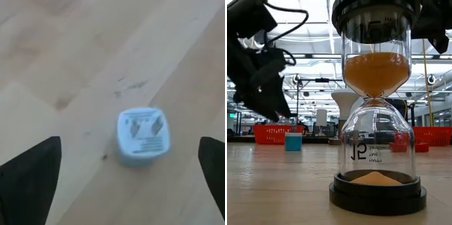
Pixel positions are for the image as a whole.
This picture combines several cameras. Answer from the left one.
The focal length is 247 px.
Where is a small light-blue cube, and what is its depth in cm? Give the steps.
Location: (142, 137)
Edges: (116, 136), (170, 136)
Size in pixels = 170 - 116 = 54 px
Physical size ~ 3.0 cm
Distance = focal length * physical size / size in pixels = 247 * 3.0 / 54 = 13.7 cm
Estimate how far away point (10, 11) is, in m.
0.216
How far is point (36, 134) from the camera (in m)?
0.173
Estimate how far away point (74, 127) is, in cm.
17.7
